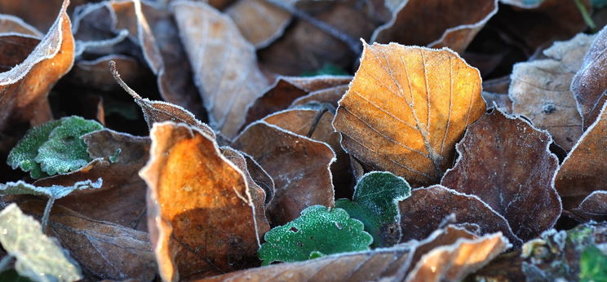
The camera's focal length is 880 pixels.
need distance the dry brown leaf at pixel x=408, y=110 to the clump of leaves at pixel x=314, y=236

52 millimetres

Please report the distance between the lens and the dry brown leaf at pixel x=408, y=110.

279 millimetres or so.

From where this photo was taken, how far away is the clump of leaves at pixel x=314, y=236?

Somewhere near 261 millimetres.

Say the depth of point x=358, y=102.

Approximately 278 millimetres.

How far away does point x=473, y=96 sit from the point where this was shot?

That's 282 millimetres.

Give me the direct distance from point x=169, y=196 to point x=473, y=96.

It's about 103 millimetres.

